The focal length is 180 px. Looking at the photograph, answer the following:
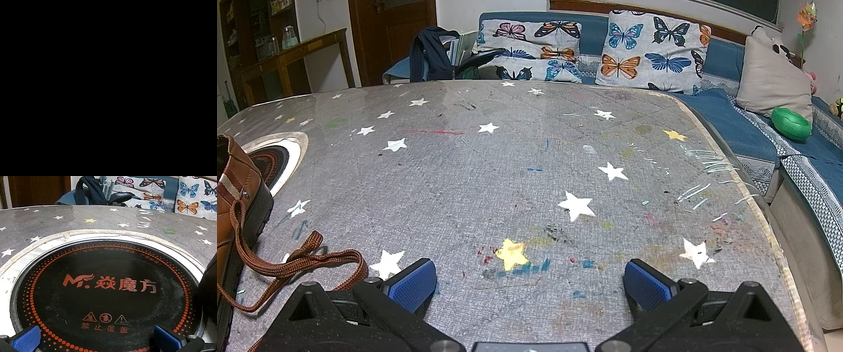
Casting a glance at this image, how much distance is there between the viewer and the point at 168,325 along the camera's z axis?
0.524 ft

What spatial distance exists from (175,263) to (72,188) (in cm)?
191.2

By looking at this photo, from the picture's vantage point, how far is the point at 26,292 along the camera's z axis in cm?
19.0

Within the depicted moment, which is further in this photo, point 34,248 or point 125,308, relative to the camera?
point 34,248

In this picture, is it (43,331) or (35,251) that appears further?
(35,251)

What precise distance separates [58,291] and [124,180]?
163.5 centimetres

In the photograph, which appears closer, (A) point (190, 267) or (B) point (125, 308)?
(B) point (125, 308)

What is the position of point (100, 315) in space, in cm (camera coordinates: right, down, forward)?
(-0.8, 5.1, 16.9)

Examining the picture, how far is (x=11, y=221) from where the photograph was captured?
1.313 ft

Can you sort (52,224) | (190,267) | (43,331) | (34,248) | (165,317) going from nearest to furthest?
(43,331)
(165,317)
(190,267)
(34,248)
(52,224)

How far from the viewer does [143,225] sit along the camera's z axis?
366mm

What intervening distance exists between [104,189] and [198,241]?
0.983 meters

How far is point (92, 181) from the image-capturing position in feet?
3.558

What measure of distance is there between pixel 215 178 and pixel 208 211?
3.597 feet

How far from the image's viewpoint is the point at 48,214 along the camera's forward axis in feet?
1.395

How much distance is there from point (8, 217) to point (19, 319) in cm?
38.0

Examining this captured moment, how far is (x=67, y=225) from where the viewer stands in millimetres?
353

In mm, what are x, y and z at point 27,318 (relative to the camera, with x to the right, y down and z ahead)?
(-81, 53, 159)

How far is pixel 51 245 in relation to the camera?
0.935ft

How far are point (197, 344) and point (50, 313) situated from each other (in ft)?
0.452

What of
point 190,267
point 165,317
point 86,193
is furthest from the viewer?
point 86,193

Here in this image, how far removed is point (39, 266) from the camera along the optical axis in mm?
235

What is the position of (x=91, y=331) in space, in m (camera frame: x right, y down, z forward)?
(-0.016, 0.061, 0.153)
